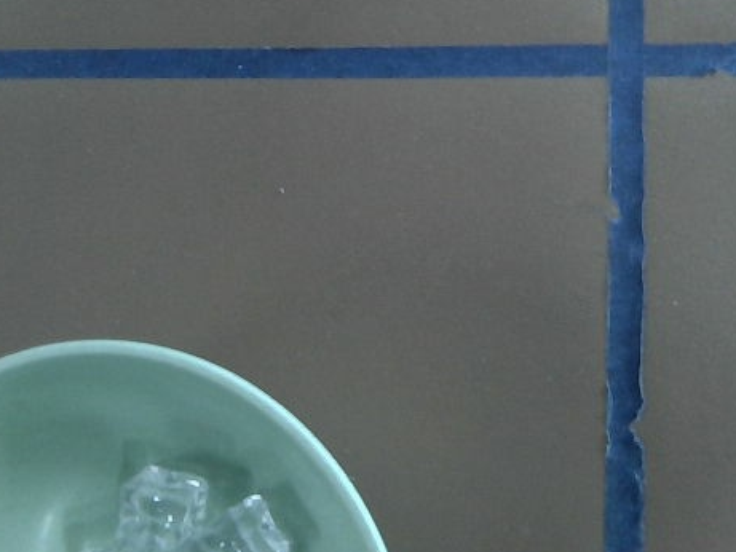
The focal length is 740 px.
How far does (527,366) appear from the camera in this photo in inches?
8.10

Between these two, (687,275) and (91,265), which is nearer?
(687,275)

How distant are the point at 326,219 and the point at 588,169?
7.6 centimetres

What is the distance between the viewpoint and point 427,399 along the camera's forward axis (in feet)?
0.68

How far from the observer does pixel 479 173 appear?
8.44 inches

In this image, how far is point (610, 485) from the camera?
0.20 metres

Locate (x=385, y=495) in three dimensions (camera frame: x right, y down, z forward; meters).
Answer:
(0.005, 0.061, 0.205)

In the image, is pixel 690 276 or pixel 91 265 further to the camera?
pixel 91 265

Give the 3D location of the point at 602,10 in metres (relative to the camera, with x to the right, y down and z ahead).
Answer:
(0.068, -0.078, 0.217)

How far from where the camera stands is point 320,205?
0.22m

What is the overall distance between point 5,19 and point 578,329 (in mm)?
207

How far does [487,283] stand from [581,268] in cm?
2.6

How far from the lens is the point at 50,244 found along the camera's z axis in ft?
0.74

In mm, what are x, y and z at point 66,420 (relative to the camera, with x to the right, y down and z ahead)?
(-78, 38, 189)

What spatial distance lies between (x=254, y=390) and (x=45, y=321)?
8.0 cm

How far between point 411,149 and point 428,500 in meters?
0.10

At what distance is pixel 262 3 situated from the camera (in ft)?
0.75

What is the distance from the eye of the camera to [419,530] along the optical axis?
20.3cm

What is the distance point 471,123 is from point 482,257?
4.0 cm

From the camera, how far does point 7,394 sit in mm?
181

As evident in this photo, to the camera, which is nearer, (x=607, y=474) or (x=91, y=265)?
(x=607, y=474)
